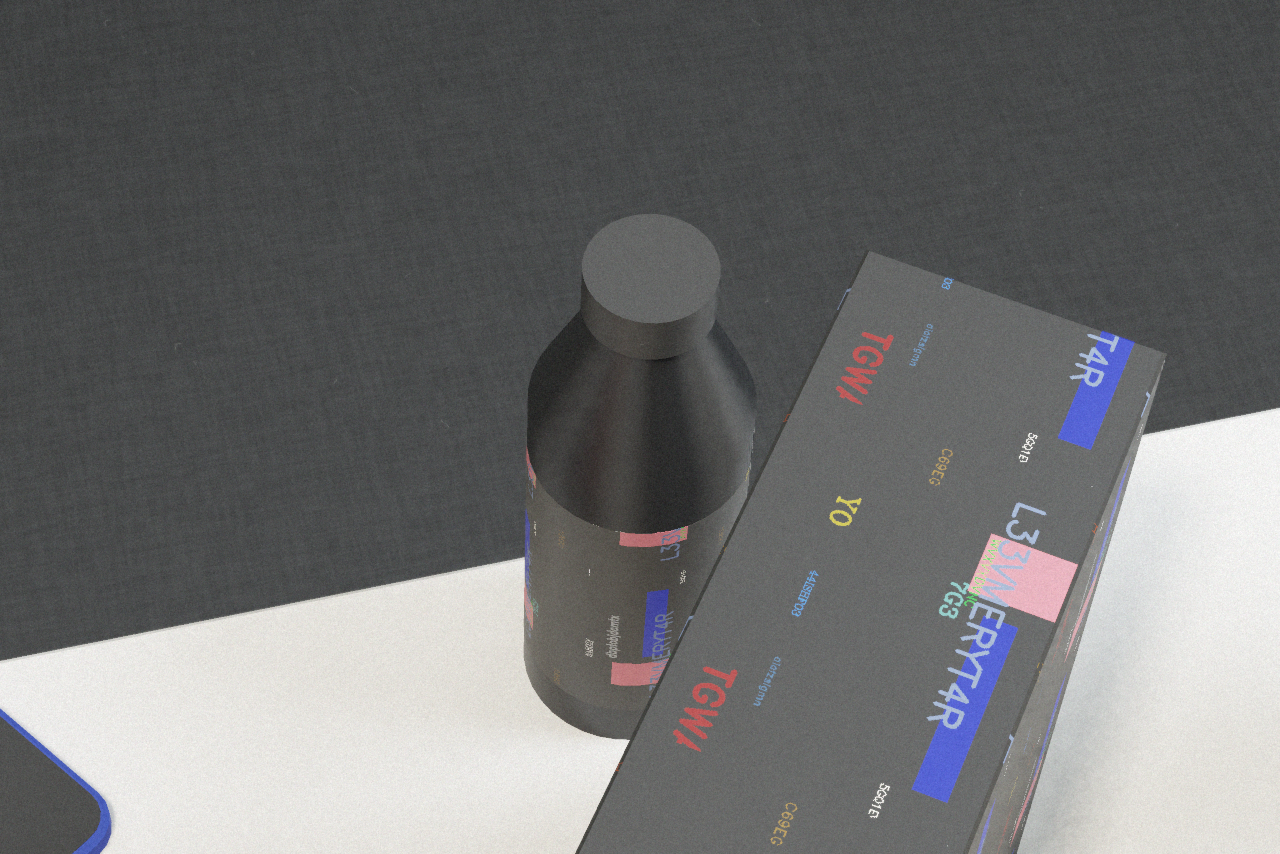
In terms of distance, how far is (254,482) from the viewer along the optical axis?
5.256ft

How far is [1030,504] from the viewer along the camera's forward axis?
0.569 meters

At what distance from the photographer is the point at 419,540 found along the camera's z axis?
5.201 feet

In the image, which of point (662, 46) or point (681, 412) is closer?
point (681, 412)

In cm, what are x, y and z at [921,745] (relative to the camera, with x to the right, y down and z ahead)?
(4.9, 5.6, 53.8)

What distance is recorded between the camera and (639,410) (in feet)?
2.224

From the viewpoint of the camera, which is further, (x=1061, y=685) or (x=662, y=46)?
(x=662, y=46)

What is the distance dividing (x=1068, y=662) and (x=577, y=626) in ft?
0.451

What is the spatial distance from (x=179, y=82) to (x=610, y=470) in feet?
3.673

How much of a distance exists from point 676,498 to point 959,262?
3.382ft

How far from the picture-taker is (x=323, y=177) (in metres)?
1.722

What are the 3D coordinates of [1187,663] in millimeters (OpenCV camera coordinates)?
(142, 61, 800)

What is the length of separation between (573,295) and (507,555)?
0.565ft

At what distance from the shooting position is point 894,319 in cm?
59.2

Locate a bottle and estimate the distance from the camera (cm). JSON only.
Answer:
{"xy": [630, 470], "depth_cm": 68.7}

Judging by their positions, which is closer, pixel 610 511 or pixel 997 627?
pixel 997 627

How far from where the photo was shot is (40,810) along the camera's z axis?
754 mm

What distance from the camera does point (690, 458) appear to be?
0.688 metres
